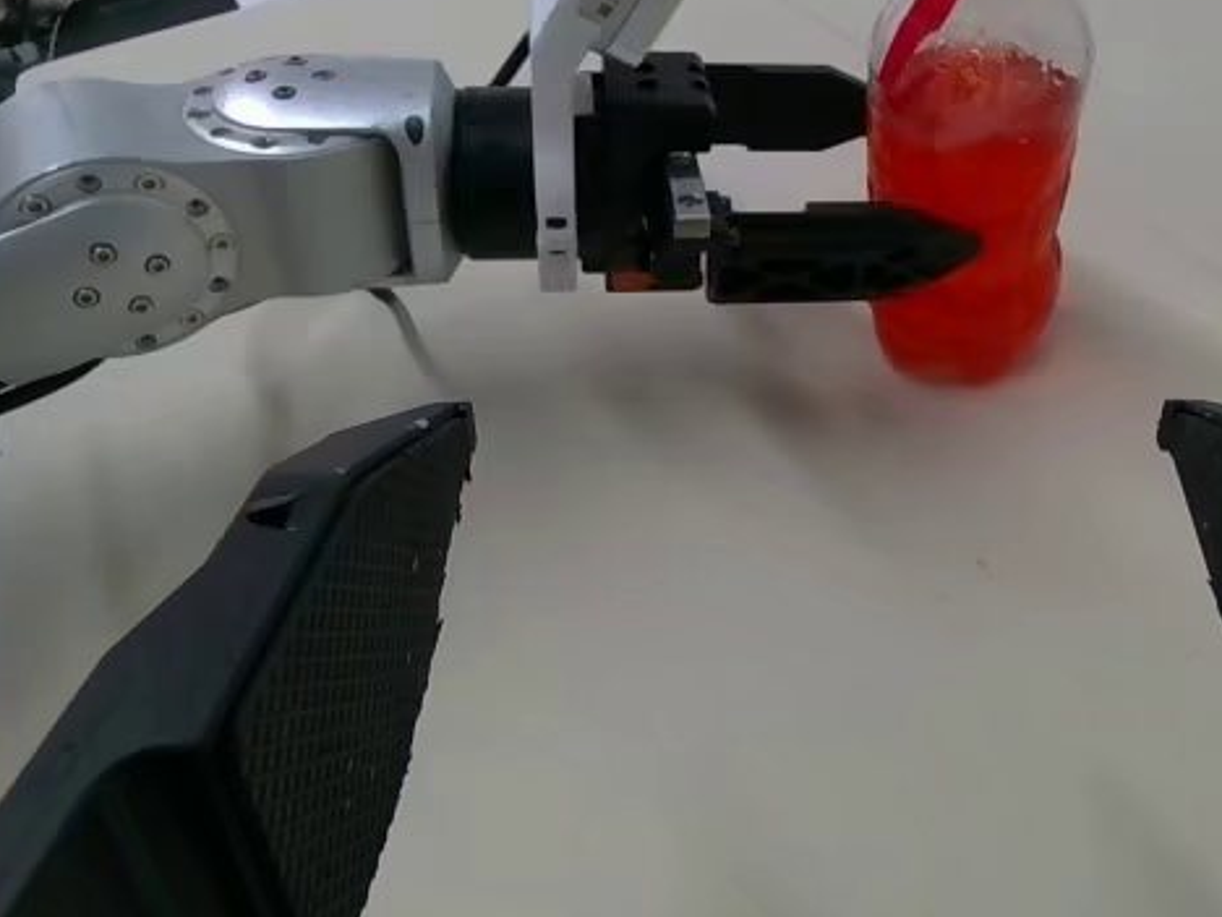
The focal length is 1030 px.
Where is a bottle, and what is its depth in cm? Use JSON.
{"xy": [983, 40], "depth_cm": 26.2}
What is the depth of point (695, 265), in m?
0.284
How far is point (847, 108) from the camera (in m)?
0.327
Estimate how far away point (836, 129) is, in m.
0.331
